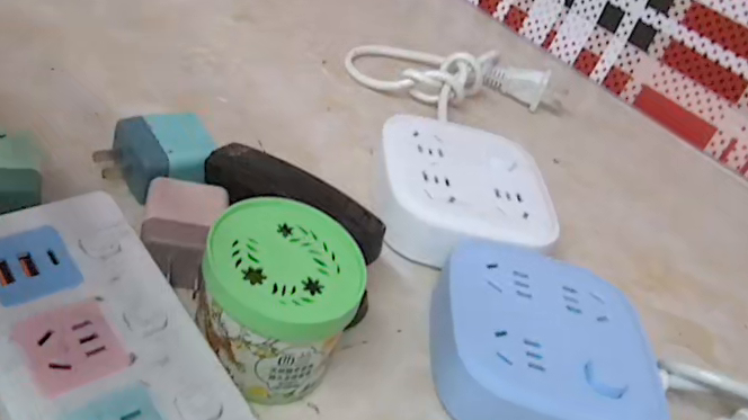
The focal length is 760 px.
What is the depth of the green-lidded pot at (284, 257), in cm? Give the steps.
Real span ≈ 5.9 cm
Edges: (204, 263), (340, 333)
Span in pixels = √((340 − 204)² + (333 − 263)²) = 153 px
Distance from the camera = focal length × real span ÷ span in pixels = 760 × 5.9 ÷ 153 = 29.3 cm
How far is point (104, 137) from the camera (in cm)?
42.9
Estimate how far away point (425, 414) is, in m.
0.33
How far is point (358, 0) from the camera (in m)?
0.65
